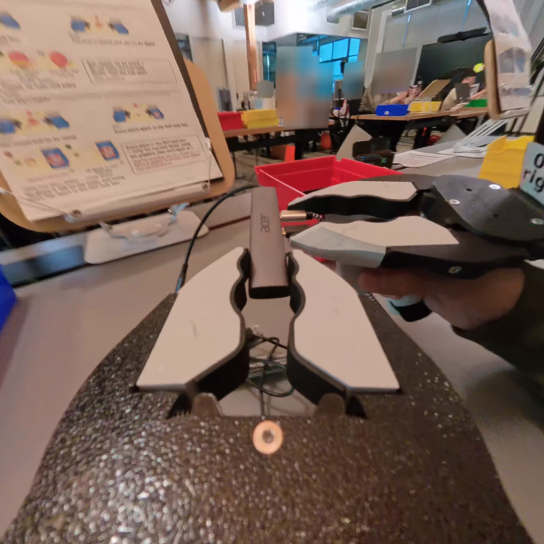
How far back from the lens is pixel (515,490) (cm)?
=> 15.9
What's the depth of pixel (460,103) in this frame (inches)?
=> 145.1
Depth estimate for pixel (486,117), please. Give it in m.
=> 3.219
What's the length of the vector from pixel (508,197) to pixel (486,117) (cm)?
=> 453.6
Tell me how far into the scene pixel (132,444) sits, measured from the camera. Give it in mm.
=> 48
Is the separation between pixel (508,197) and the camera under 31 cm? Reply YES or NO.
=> YES
